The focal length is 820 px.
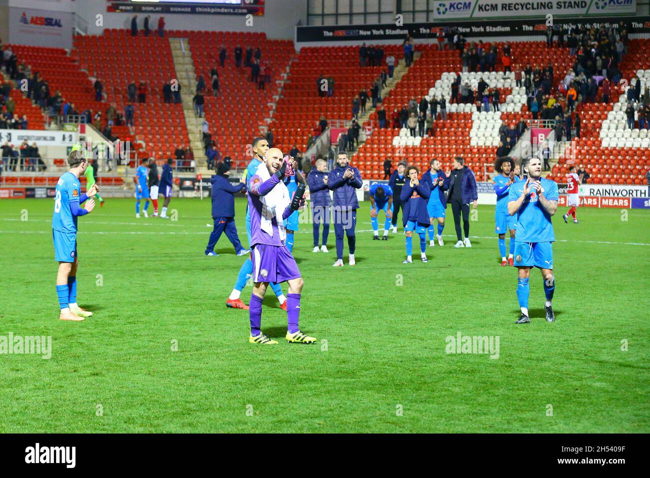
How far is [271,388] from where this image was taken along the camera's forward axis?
7.65 metres

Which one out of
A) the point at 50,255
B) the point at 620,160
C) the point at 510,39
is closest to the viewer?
the point at 50,255

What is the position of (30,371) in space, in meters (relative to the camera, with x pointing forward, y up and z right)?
(8.27, -1.34, -2.98)

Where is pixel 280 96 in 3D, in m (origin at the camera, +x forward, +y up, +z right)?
(57.97, 10.08, -3.14)

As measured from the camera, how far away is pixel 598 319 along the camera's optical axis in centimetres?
1125

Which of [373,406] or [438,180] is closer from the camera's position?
[373,406]

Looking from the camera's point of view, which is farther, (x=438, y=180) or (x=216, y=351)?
(x=438, y=180)

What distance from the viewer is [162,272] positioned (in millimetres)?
16234

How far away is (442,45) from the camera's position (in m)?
56.1

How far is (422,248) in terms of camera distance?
60.9 feet

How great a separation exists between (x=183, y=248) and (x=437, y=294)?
9.24m

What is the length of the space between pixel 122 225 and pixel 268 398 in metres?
21.3

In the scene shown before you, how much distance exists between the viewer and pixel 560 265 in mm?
17703

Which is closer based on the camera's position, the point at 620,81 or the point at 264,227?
the point at 264,227

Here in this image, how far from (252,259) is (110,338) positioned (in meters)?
2.04

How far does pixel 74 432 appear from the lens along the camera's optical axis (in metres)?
6.35

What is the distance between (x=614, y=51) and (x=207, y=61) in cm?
2777

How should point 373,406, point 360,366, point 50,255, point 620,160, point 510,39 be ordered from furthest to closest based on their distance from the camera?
point 510,39 → point 620,160 → point 50,255 → point 360,366 → point 373,406

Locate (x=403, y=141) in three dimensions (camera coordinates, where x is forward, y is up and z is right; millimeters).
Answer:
(49969, 5971, 4811)

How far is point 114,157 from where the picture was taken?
160 feet

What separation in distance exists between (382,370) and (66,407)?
3.13 metres

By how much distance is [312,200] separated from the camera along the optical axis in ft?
64.4

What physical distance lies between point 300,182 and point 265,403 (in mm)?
3212
